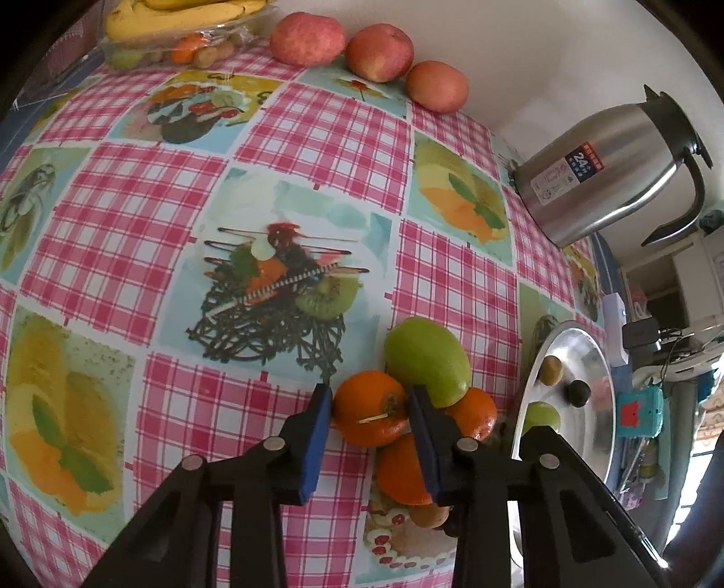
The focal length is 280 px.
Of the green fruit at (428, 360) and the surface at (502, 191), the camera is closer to the green fruit at (428, 360).
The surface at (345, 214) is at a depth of 16.8 cm.
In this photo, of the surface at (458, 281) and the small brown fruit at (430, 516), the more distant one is the surface at (458, 281).
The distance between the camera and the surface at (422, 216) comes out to 19.4 cm.
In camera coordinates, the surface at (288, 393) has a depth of 13.0 cm.
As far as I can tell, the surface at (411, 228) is 18.8 cm from the camera.
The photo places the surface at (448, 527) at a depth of 13.5 cm.
